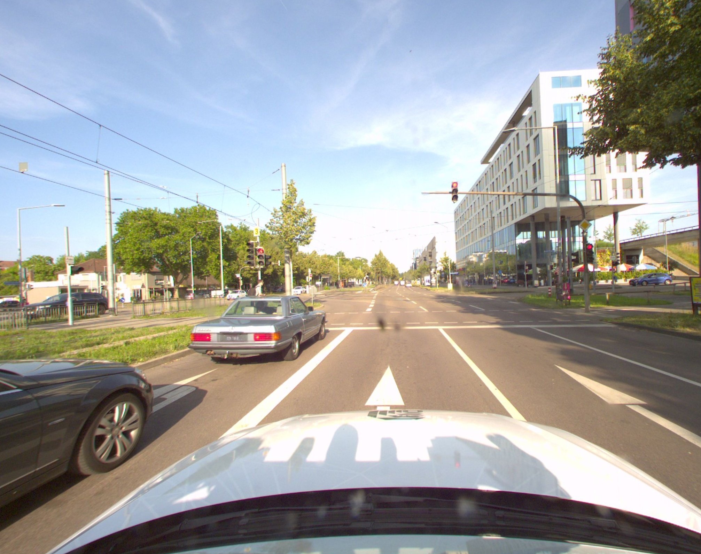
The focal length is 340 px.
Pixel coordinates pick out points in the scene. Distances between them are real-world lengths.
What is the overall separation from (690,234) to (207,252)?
250 feet

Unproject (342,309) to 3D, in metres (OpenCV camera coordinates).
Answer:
(-0.37, 1.89, 20.18)

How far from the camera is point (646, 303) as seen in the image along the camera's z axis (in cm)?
1525

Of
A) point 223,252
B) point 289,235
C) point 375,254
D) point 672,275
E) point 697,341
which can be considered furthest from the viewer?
point 375,254

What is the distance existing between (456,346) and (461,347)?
8.4 inches

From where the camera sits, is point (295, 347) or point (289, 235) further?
point (289, 235)

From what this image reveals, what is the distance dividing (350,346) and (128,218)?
5649 centimetres

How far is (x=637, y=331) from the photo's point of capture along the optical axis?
8.97 m

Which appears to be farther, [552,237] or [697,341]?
[552,237]

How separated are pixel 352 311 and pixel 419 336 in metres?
8.86

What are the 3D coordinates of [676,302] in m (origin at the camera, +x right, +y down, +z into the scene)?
(16.73, 1.30, 15.43)

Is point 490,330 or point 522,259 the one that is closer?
point 490,330

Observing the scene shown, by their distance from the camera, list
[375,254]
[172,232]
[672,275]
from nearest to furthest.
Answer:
1. [672,275]
2. [172,232]
3. [375,254]

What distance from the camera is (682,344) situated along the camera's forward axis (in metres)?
6.90

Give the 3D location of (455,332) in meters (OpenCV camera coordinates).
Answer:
(3.22, 1.65, 9.97)

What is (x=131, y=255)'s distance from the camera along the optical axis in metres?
53.8

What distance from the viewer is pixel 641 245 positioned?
52.0 metres

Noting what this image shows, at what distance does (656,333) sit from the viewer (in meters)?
8.42

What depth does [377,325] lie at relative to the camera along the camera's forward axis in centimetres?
1217

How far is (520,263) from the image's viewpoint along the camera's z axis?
177ft

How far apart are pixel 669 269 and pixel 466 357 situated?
6046 cm

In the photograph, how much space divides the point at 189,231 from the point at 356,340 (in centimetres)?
5462

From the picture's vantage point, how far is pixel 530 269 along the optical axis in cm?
5075
